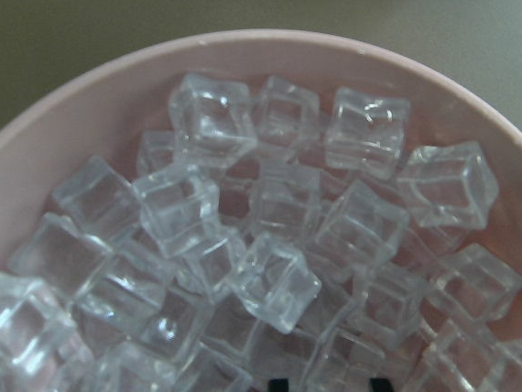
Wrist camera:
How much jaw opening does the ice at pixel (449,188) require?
3.0 centimeters, roughly.
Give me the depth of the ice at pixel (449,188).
13.8 centimeters.
